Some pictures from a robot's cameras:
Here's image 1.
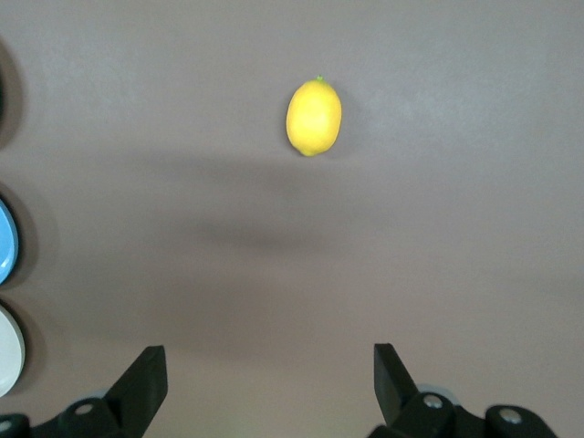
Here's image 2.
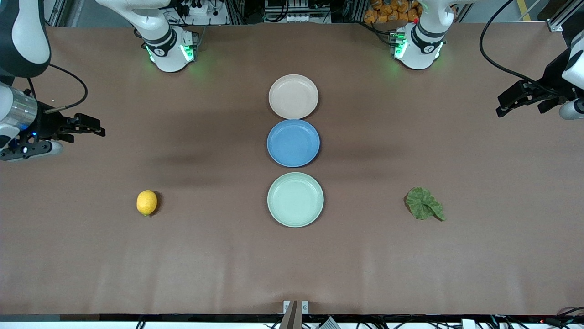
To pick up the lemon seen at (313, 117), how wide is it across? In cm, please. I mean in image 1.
roughly 6.4 cm
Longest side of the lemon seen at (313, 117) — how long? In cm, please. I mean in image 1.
roughly 9.1 cm
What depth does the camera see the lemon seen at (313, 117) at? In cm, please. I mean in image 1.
roughly 39.3 cm
